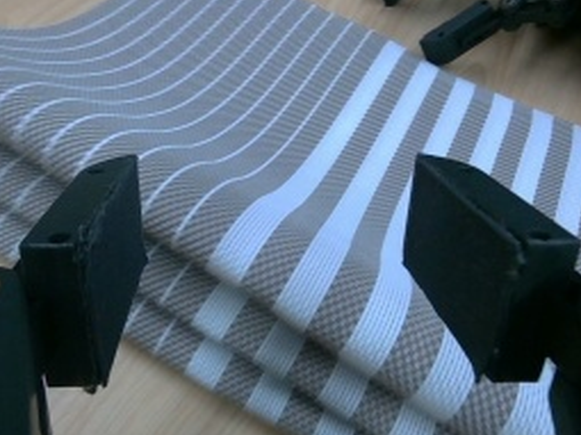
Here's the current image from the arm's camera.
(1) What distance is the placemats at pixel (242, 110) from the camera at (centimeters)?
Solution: 25.9
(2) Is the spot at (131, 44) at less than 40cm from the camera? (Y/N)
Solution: Y
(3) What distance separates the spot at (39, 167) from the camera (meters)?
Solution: 0.180
